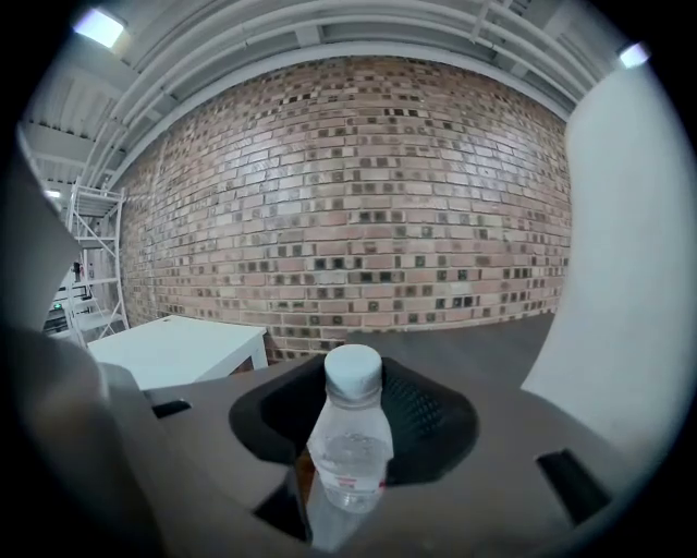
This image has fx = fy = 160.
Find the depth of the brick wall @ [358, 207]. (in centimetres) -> Maybe 63.3 cm.
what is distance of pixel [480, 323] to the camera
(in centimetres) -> About 63.5 cm.
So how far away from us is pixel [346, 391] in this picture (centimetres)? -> 8.6 cm, roughly.
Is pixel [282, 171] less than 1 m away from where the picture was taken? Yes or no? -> yes
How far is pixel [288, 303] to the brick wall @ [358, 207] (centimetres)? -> 50.9 cm or so.
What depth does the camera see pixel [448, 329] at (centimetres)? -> Looks like 63.8 cm.
